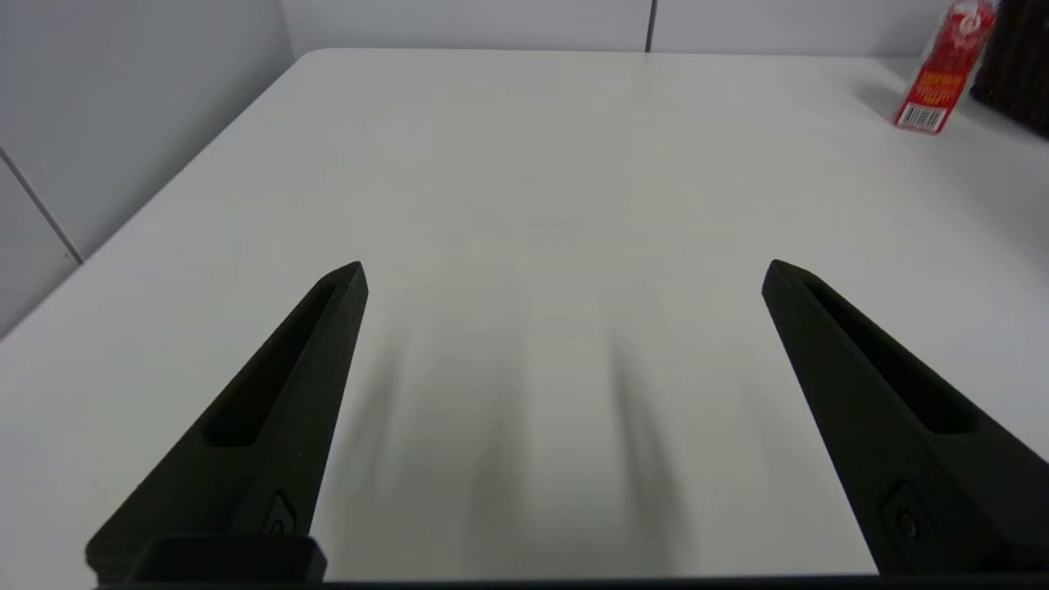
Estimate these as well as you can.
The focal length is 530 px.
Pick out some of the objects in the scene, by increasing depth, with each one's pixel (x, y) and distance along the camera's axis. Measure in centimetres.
- black object: [940, 495], 7.0 cm
- red box: [936, 88], 41.4 cm

